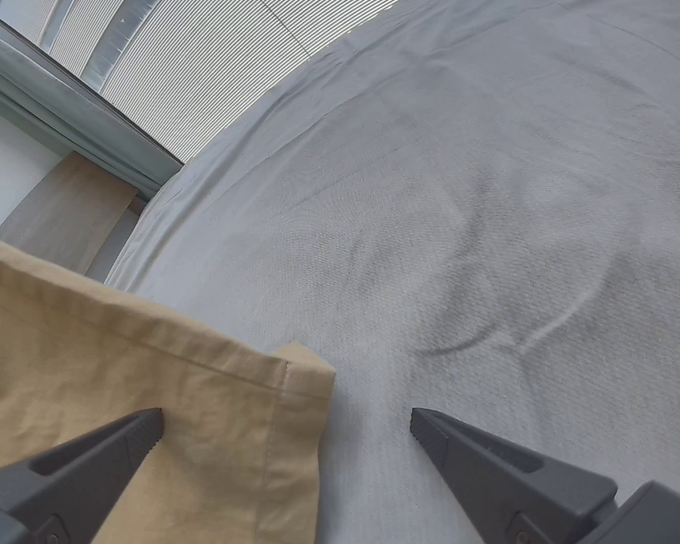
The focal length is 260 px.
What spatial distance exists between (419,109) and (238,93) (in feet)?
3.295

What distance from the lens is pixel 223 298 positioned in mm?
218

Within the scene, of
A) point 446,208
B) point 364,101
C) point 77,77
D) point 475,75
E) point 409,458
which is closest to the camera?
point 409,458

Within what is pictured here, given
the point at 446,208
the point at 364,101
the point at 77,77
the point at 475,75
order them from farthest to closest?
the point at 77,77
the point at 364,101
the point at 475,75
the point at 446,208

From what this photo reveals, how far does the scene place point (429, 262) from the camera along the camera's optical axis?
0.130 m

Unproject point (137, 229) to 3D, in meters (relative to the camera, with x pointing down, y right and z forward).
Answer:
(-0.180, -0.802, 0.855)

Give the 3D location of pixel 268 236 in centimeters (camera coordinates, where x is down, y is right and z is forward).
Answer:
(-3.2, -6.3, 22.9)

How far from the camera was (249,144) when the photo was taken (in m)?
0.453

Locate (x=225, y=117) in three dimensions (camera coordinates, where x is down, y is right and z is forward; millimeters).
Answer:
(-660, -454, 947)

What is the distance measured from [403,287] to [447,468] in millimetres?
81

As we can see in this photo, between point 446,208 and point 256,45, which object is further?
point 256,45

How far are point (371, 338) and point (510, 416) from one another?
68mm

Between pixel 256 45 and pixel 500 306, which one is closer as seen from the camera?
pixel 500 306

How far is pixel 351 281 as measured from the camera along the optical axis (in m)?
0.150

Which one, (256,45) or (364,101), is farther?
(256,45)

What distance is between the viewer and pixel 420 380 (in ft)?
0.338

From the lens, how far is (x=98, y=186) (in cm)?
84.0

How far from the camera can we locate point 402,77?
258 mm

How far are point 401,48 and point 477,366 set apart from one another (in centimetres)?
41.6

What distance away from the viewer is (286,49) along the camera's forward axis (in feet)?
2.600

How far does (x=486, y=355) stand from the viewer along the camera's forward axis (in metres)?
0.095

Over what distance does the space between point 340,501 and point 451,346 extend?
79 mm

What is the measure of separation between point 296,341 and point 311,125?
0.956ft
